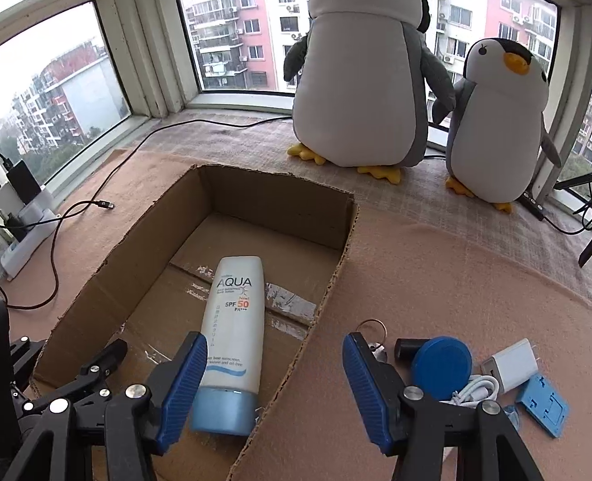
Input: Give the 3D distance separating the spot at x=237, y=407 and the spot at x=468, y=198.
Output: about 34.8 cm
Input: Tell me the distance between the camera and the spot at x=469, y=191.
Output: about 31.0 cm
Input: Distance of the spot at x=468, y=198 from the lens?
Output: about 31.3 cm
Input: Depth to the spot at x=477, y=388, please.
Output: about 15.2 cm
Input: Estimate how far from the lens the spot at x=120, y=160 is.
Output: about 41.8 cm
Input: Which one is less deep in the scene, the spot at x=403, y=260 or the spot at x=237, y=407?
Output: the spot at x=237, y=407
Input: what depth is the spot at x=226, y=203 at
Output: about 28.3 cm
